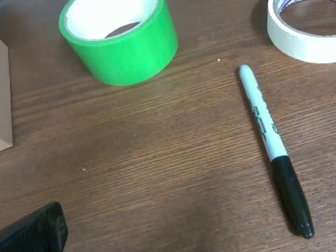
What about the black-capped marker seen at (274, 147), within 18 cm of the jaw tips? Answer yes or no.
yes
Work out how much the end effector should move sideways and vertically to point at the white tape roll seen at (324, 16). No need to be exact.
right by 11 cm, up by 4 cm
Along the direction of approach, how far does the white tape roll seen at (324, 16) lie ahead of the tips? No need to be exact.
21 cm
